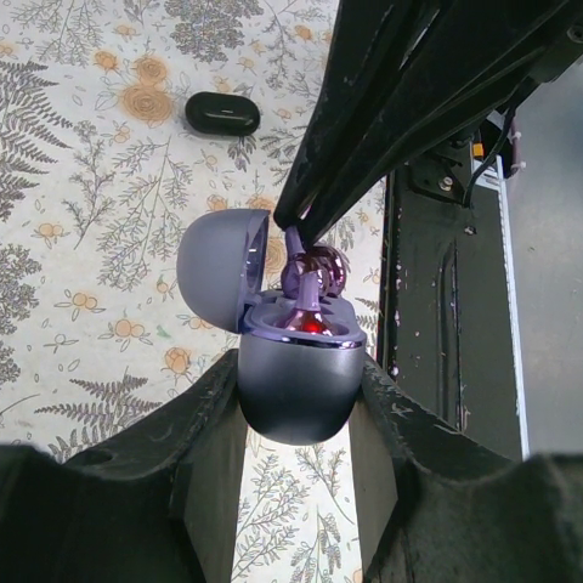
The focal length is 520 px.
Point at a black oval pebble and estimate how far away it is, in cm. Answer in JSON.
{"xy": [221, 114], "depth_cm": 45.5}
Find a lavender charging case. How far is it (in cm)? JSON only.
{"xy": [300, 369], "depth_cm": 10.3}
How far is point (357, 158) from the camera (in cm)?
12.4
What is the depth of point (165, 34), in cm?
50.1
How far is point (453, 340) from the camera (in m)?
0.461
